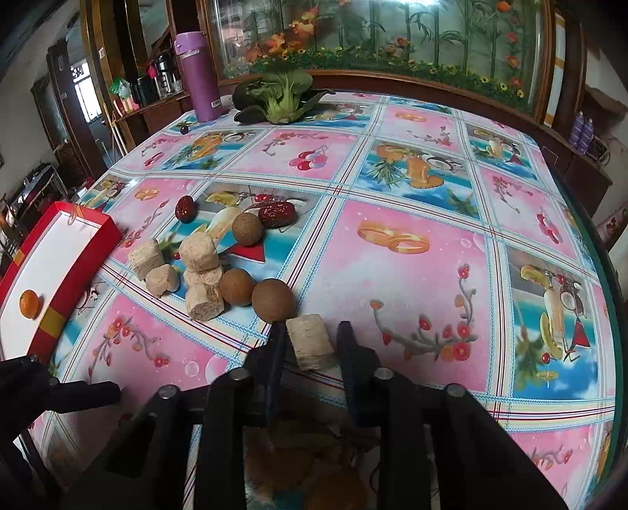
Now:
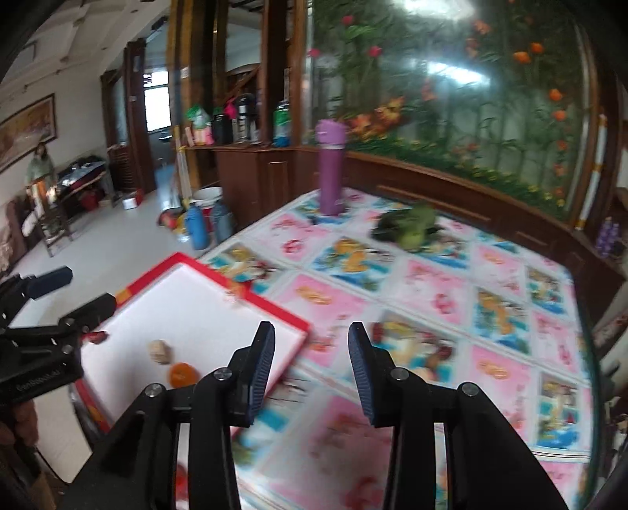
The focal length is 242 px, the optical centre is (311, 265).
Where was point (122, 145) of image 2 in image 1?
[65, 142]
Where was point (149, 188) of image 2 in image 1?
[99, 173]
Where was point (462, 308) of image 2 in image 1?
[341, 161]
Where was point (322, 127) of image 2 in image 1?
[178, 40]
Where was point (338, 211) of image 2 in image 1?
[218, 114]
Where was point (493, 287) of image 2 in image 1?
[406, 140]
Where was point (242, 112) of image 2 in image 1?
[162, 69]
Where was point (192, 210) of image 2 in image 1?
hidden
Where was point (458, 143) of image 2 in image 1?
[388, 42]
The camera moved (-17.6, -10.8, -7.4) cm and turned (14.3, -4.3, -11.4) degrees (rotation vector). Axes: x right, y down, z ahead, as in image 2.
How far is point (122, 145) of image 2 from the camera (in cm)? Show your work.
In image 1: (65, 142)
Lens distortion: too large to triangulate
Depth by eye ≈ 258.8 cm
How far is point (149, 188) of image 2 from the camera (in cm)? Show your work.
In image 1: (99, 173)
Lens distortion: too large to triangulate
Depth by eye ≈ 286.6 cm
